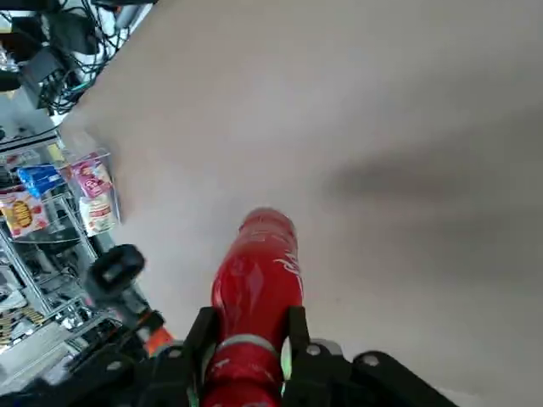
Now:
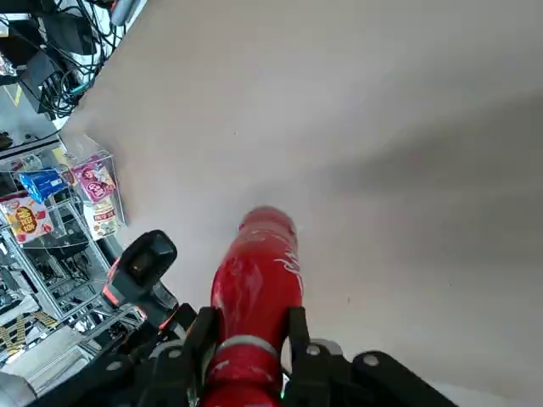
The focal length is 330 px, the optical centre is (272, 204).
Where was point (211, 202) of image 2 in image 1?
[208, 203]
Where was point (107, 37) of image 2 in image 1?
[110, 39]
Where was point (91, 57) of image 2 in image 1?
[93, 56]
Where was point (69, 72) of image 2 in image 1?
[70, 70]
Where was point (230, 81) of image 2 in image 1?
[231, 88]
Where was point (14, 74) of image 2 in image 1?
[16, 69]
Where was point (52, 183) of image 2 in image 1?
[49, 179]
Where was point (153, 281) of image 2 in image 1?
moved
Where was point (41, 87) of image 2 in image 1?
[41, 84]
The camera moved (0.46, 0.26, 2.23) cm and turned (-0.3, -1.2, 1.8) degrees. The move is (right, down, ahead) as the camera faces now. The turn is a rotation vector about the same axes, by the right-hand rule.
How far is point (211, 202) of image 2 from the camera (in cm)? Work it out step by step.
Same point in image 1: (208, 203)
Lens distortion: small
Corrected for the turn = (208, 203) rotated by (0.3, 1.2, -1.8) degrees = (215, 203)
Disparity in x = 215 − 211 = 4 px, too small to triangulate
Depth ≈ 78.4 cm
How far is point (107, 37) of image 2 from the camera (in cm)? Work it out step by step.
Same point in image 1: (110, 39)
Lens distortion: small
Corrected for the turn = (110, 39) rotated by (0.3, 1.2, -1.8) degrees = (113, 44)
Disparity in y = 44 − 37 = 7 px, too small to triangulate
Depth ≈ 75.9 cm
